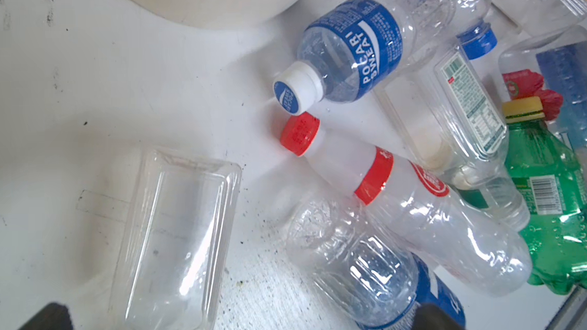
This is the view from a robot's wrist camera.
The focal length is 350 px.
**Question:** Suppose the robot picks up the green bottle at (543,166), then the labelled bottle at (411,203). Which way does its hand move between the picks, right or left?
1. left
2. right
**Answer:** 1

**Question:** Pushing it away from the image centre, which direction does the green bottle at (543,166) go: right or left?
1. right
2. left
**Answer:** 1

